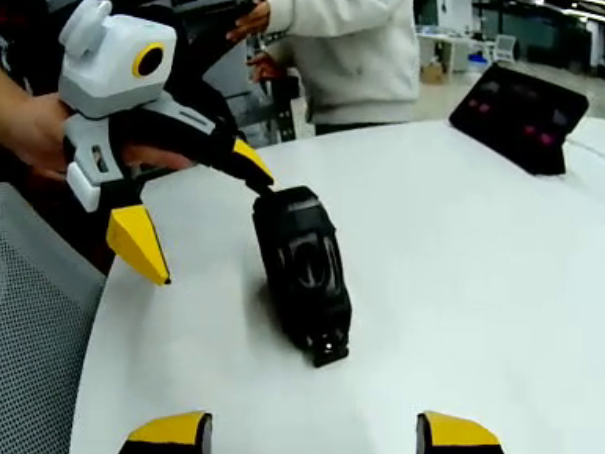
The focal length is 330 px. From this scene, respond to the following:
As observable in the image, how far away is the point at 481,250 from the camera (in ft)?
0.862

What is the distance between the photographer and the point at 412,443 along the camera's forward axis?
14.6 cm

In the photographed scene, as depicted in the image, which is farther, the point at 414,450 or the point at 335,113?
the point at 335,113

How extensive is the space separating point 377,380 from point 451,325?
0.067 m

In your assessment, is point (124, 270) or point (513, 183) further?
point (513, 183)

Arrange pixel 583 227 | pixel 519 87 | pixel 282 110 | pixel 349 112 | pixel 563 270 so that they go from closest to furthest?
pixel 563 270 < pixel 583 227 < pixel 519 87 < pixel 349 112 < pixel 282 110

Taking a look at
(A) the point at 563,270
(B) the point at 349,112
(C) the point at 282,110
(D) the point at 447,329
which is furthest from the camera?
(C) the point at 282,110

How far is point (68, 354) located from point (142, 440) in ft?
0.739

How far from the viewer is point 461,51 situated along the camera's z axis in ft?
11.059

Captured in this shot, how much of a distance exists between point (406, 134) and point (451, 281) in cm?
32.4

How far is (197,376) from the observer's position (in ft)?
0.650

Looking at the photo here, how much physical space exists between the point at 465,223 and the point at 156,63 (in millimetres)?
298

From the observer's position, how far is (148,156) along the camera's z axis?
25.2 centimetres

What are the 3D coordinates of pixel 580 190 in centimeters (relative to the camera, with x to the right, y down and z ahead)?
(36.6, -5.6, 32.6)

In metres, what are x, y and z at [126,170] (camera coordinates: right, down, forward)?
(-0.111, -0.037, 0.188)

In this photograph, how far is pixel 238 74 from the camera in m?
1.084

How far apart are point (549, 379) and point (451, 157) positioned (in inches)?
12.93

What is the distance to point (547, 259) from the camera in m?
0.241

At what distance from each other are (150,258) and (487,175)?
0.385m

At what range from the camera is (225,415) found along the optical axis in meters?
0.174

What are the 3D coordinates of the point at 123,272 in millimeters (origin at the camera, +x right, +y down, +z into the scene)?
(-182, 43, 301)

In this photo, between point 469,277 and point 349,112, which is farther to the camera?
point 349,112

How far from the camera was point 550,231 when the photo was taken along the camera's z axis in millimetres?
270
